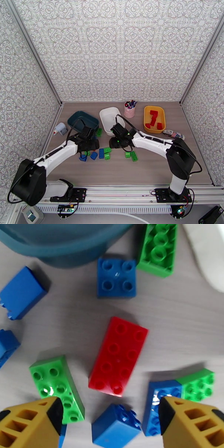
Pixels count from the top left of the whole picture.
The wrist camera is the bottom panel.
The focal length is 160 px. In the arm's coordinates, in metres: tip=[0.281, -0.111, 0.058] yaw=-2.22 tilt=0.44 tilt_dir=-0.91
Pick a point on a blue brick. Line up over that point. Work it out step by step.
Blue brick: at (116, 426)
Where the gripper would land: (103, 390)
Error right in the image ≈ 0.010 m
Error up in the image ≈ -0.034 m
Image right, in the arm's axes = (cos(yaw), sin(yaw)) = (cos(-2.22), sin(-2.22)) = (-0.605, -0.797)
Image up, in the arm's axes = (-sin(yaw), cos(yaw)) = (0.797, -0.605)
Move = error right × image right + error up × image up = 0.010 × (-0.605, -0.797) + (-0.034) × (0.797, -0.605) = (-0.033, 0.013) m
New position = tip + move = (0.281, -0.111) + (-0.033, 0.013) = (0.248, -0.098) m
Distance to move = √((-0.033)² + 0.013²) = 0.035 m
Lined up to begin with (within 0.02 m)? 0.035 ≥ 0.02, so no
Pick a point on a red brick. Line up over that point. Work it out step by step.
Red brick: at (118, 356)
Where the gripper would land: (103, 390)
Error right in the image ≈ 0.012 m
Error up in the image ≈ 0.028 m
Image right, in the arm's axes = (cos(yaw), sin(yaw)) = (cos(-2.22), sin(-2.22)) = (-0.605, -0.797)
Image up, in the arm's axes = (-sin(yaw), cos(yaw)) = (0.797, -0.605)
Move = error right × image right + error up × image up = 0.012 × (-0.605, -0.797) + 0.028 × (0.797, -0.605) = (0.015, -0.027) m
New position = tip + move = (0.281, -0.111) + (0.015, -0.027) = (0.296, -0.138) m
Distance to move = √(0.015² + (-0.027)²) = 0.031 m
Lined up to begin with (within 0.02 m)? 0.031 ≥ 0.02, so no
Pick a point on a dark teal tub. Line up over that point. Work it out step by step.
Dark teal tub: at (60, 240)
Where the gripper would land: (103, 390)
Error right in the image ≈ -0.040 m
Error up in the image ≈ 0.135 m
Image right, in the arm's axes = (cos(yaw), sin(yaw)) = (cos(-2.22), sin(-2.22)) = (-0.605, -0.797)
Image up, in the arm's axes = (-sin(yaw), cos(yaw)) = (0.797, -0.605)
Move = error right × image right + error up × image up = -0.040 × (-0.605, -0.797) + 0.135 × (0.797, -0.605) = (0.132, -0.050) m
New position = tip + move = (0.281, -0.111) + (0.132, -0.050) = (0.413, -0.161) m
Distance to move = √(0.132² + (-0.050)²) = 0.141 m
Lined up to begin with (within 0.02 m)? 0.141 ≥ 0.02, so no
